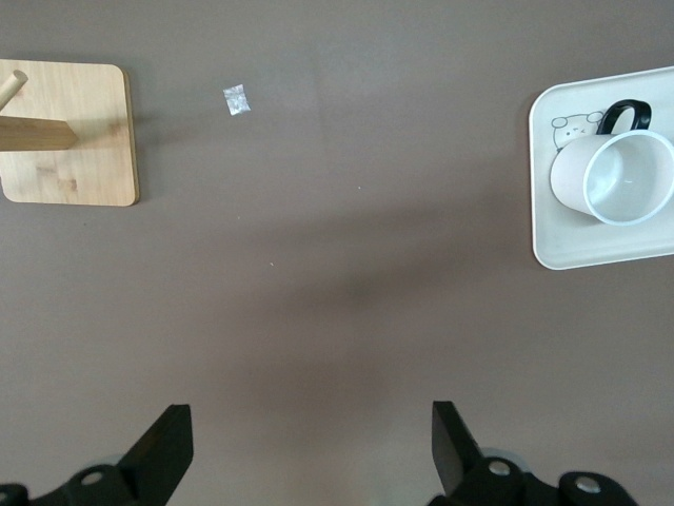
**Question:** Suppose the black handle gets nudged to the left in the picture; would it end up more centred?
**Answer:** yes

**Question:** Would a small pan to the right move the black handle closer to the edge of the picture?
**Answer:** no

